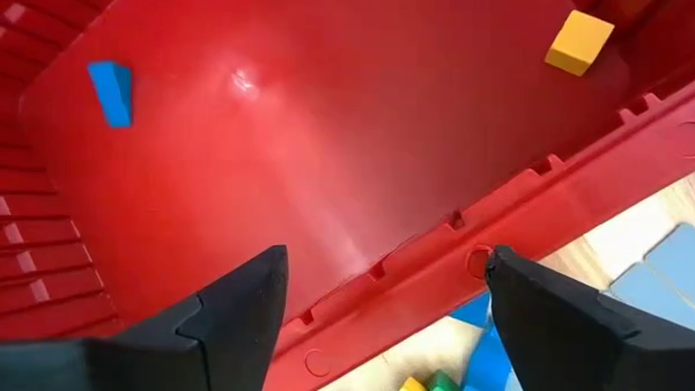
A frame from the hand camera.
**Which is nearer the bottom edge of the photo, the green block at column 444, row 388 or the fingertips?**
The green block at column 444, row 388

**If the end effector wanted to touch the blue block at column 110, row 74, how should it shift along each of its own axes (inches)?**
Left: 10.5 inches, then up: 1.6 inches, then forward: 12.1 inches

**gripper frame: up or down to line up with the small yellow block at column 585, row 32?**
Up

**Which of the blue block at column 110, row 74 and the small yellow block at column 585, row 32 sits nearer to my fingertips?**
The small yellow block

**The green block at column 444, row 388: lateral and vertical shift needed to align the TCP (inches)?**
Right: 2.2 inches, then down: 7.5 inches

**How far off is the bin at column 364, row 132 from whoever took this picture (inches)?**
~13.0 inches

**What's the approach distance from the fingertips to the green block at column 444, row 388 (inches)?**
~5.2 inches

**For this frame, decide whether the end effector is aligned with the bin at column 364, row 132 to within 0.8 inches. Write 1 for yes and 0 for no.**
1

